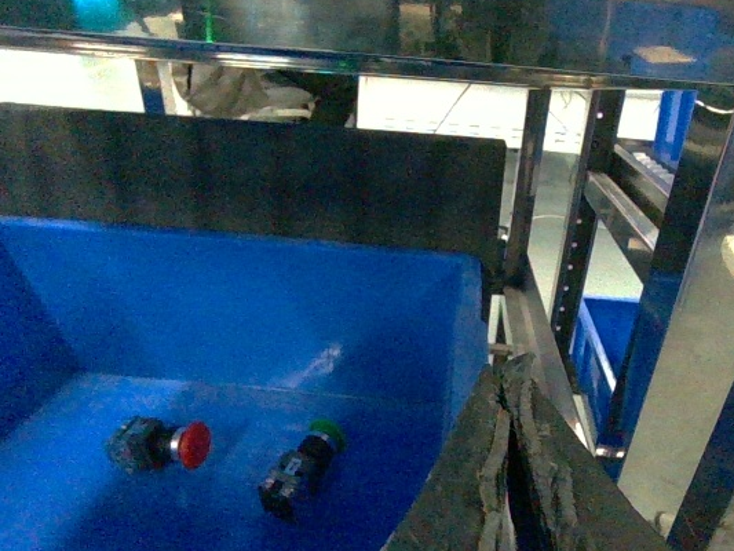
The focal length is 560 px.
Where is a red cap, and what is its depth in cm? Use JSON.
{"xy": [194, 444], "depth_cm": 45.6}
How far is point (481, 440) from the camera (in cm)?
7.6
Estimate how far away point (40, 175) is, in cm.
51.1
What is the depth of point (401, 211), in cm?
49.4
